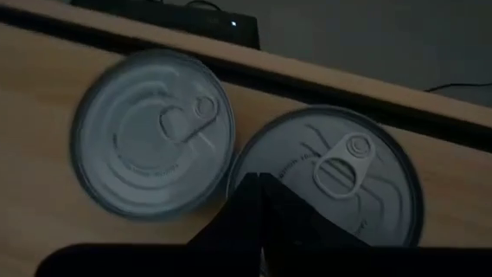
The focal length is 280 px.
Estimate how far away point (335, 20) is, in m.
0.877
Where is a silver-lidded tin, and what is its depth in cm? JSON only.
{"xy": [153, 128], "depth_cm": 14.5}
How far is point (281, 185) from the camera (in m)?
0.089
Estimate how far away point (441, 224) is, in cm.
14.9
